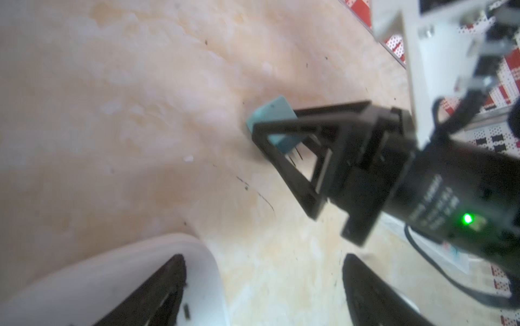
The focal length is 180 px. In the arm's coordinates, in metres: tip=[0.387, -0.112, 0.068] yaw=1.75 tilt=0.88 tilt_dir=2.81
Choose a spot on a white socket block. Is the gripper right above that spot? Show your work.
White socket block: at (112, 277)
Where the gripper would land: (224, 249)
Error right in the image ≈ -0.064 m
Error up in the image ≈ -0.002 m
Image right, in the arm's axes = (cos(yaw), sin(yaw)) = (cos(1.75), sin(1.75)) = (-0.178, 0.984)
Image up, in the arm's axes = (-sin(yaw), cos(yaw)) = (-0.984, -0.178)
Move = error right × image right + error up × image up = -0.064 × (-0.178, 0.984) + (-0.002) × (-0.984, -0.178) = (0.013, -0.063) m
New position = tip + move = (0.387, -0.112) + (0.013, -0.063) = (0.400, -0.175) m
Length of the move = √(0.013² + (-0.063)²) = 0.064 m
Lined up (within 0.02 m)? 0.064 ≥ 0.02, so no
